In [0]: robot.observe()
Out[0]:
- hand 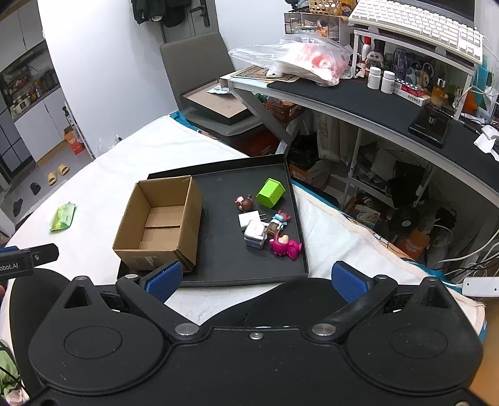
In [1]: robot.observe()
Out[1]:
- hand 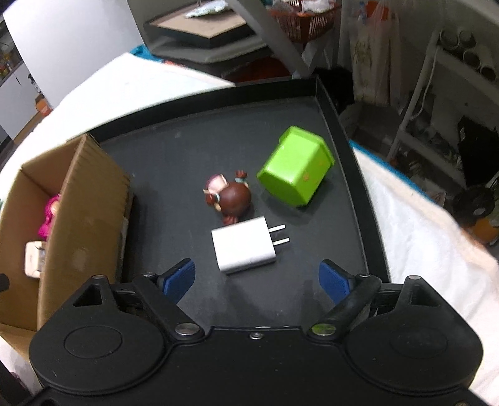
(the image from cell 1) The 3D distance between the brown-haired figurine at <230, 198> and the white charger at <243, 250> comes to four centimetres.
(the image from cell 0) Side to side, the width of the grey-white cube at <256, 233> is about five centimetres.
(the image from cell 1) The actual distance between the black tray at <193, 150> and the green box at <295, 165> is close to thirteen centimetres.
